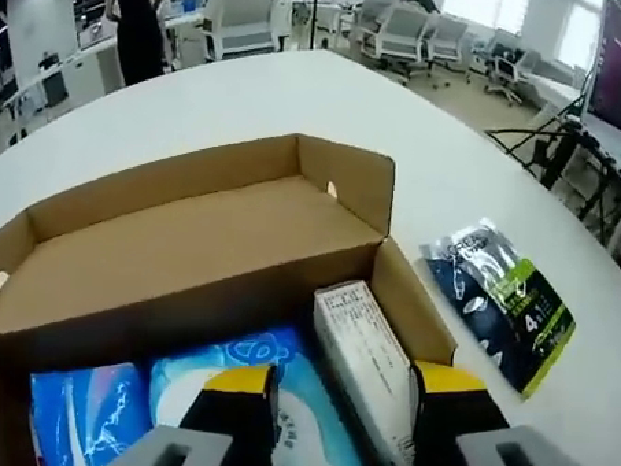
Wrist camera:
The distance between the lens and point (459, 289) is 21.2 centimetres.
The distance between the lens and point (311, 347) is 14.3 centimetres.
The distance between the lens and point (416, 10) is 191.0 centimetres.
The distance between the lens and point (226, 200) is 22.0 centimetres.
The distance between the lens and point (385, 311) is 13.5 centimetres.
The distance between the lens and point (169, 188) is 23.6 centimetres.
